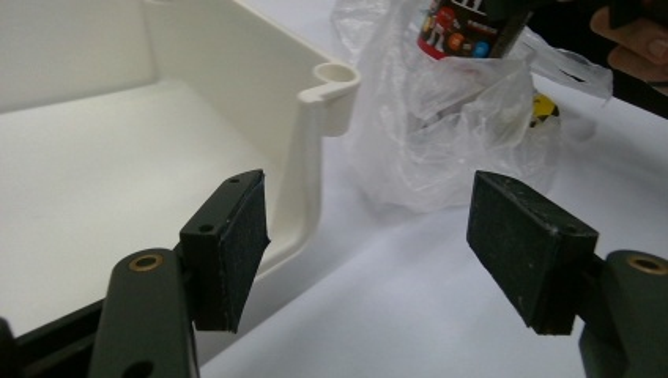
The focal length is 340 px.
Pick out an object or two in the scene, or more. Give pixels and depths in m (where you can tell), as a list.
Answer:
- can [465,27]: 0.218 m
- bag [441,134]
- white tray [336,77]: 0.136 m

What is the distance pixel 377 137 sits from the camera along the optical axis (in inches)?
7.14

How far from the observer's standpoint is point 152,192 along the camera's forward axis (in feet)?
0.589

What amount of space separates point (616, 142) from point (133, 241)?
1.230 feet

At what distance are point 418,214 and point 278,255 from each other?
97 mm

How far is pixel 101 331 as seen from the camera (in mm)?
51

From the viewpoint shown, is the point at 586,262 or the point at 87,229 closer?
the point at 586,262

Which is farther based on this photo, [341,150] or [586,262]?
[341,150]

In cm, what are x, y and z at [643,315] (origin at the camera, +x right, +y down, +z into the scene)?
(4.9, 2.0, 5.4)

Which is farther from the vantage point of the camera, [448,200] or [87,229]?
[448,200]

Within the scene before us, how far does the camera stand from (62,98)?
0.221 m

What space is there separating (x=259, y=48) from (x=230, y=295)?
0.455 feet

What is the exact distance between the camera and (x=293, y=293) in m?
0.153

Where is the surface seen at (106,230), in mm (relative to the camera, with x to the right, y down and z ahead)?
(-107, 20, 160)

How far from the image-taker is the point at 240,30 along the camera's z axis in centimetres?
18.0

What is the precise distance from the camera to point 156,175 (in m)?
0.188

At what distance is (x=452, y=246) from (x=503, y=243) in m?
0.102

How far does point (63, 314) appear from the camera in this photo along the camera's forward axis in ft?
0.431
